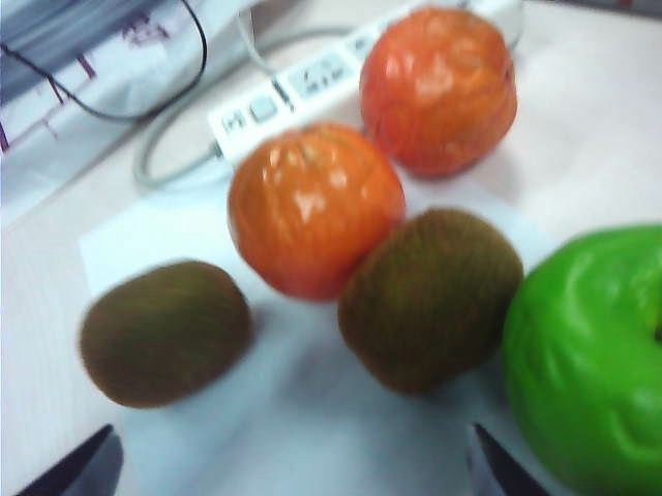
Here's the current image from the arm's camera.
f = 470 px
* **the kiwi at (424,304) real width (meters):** 0.07
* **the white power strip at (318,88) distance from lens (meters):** 0.28
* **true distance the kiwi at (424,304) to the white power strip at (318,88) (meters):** 0.17
